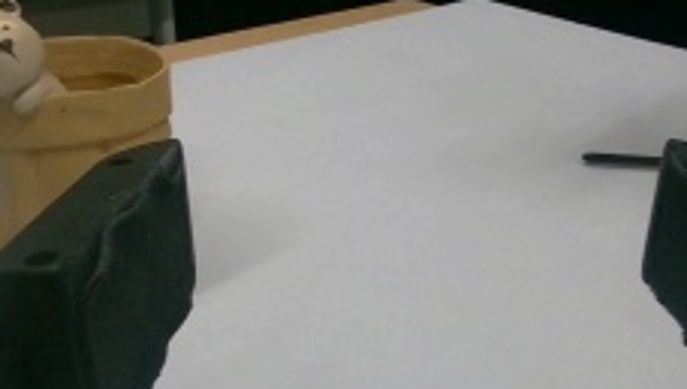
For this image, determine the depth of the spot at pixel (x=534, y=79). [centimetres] About 50.3 cm
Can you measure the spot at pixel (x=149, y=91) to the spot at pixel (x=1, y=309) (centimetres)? About 18.2 cm
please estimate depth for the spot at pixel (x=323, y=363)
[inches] About 8.9 in
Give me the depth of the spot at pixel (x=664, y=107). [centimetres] About 46.2 cm
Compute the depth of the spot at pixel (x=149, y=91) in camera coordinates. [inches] About 9.7 in
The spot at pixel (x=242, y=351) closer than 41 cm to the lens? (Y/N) Y
